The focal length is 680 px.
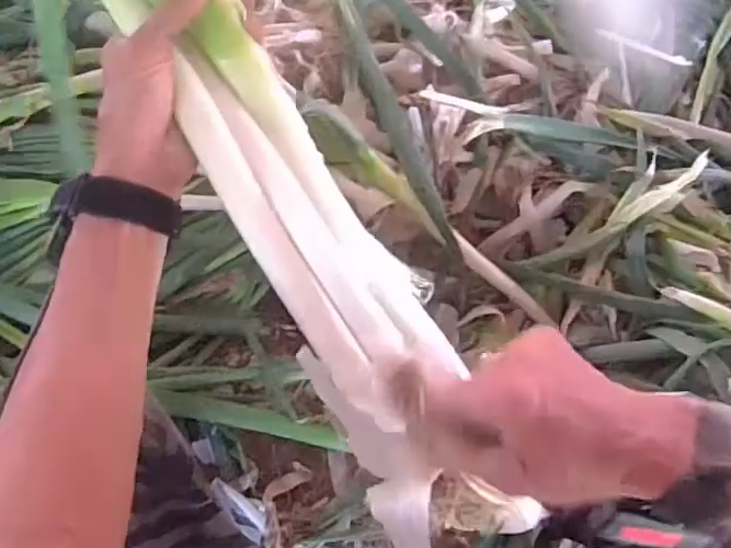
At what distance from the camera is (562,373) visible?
0.314 metres

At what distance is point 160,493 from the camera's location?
40.2 cm

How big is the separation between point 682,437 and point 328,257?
208mm

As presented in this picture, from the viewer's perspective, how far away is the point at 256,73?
38.1 centimetres

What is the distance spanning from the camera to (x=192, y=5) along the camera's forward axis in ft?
1.156

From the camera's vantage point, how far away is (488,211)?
958mm

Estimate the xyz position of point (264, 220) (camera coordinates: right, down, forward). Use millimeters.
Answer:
(-55, -29, 362)

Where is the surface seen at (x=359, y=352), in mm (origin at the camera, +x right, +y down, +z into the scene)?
(-3, 40, 343)

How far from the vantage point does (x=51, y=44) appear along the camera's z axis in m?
0.455

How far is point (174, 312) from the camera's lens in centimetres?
85.0

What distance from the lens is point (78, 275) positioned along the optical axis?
335 mm

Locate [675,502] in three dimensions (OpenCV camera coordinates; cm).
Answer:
(16.2, 11.6, 30.8)

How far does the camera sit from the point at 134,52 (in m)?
0.342
